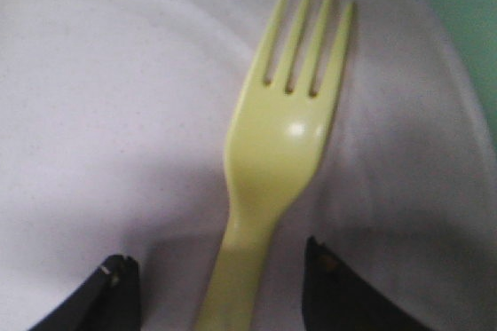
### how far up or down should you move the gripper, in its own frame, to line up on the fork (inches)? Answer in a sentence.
In the end effector frame, the vertical misalignment between the approach axis and the fork is 1.6in up.

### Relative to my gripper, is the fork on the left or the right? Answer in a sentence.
Aligning the TCP with the fork requires a shift to the right.

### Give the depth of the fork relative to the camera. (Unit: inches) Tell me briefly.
The depth at the fork is 4.6in.

